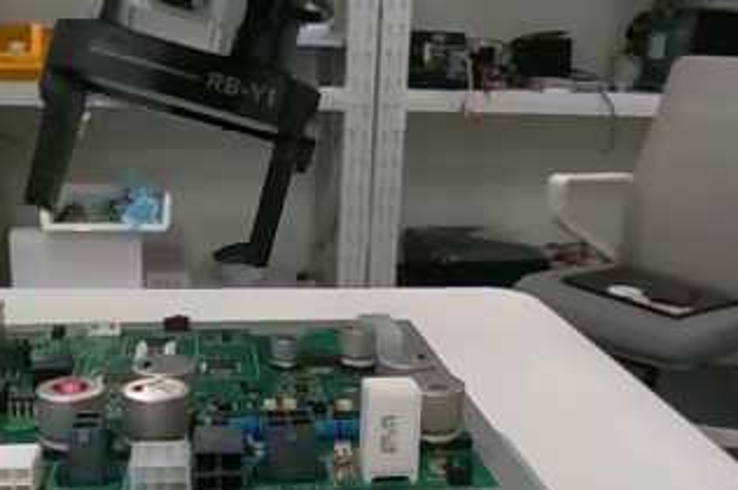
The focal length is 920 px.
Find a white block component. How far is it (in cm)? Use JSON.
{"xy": [391, 414], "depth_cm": 22.9}
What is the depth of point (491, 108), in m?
2.643
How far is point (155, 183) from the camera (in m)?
2.884
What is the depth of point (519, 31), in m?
3.027
